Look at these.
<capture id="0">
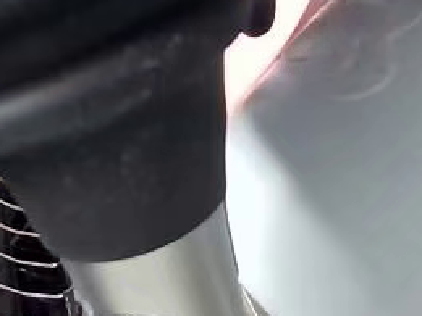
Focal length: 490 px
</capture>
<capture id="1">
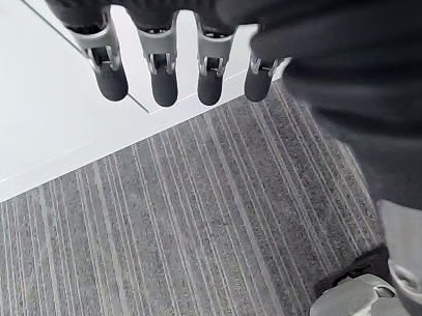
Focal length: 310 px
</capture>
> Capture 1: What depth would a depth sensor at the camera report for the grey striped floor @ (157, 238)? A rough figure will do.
80 cm
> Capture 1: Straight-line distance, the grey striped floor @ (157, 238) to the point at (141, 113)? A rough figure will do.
31 cm
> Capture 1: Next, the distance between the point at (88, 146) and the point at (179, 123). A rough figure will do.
23 cm
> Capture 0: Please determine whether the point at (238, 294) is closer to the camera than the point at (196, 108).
no
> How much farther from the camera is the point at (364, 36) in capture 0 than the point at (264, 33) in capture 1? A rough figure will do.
5 cm
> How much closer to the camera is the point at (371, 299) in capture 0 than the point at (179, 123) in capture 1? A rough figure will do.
75 cm
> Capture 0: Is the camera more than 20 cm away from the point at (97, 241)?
no
